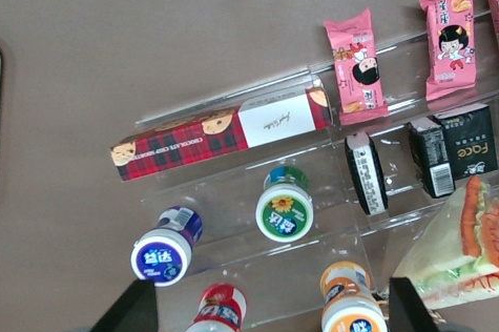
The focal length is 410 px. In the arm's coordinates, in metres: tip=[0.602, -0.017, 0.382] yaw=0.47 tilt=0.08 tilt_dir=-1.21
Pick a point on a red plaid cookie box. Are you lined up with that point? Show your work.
Red plaid cookie box: at (284, 113)
Going straight down, the gripper lands at: (296, 138)
Offset right in the image ≈ -0.011 m
Offset up in the image ≈ 0.026 m
Image right, in the arm's axes = (cos(yaw), sin(yaw)) = (cos(0.47), sin(0.47)) = (0.892, 0.453)
Image up, in the arm's axes = (-sin(yaw), cos(yaw)) = (-0.453, 0.892)
Move = offset right × image right + offset up × image up = -0.011 × (0.892, 0.453) + 0.026 × (-0.453, 0.892) = (-0.022, 0.018) m
Target = tip + move = (0.602, -0.017) + (-0.022, 0.018) = (0.580, 0.001) m
Distance to move = √((-0.022)² + 0.018²) = 0.028 m
Lined up (within 0.02 m)? 0.028 ≥ 0.02, so no
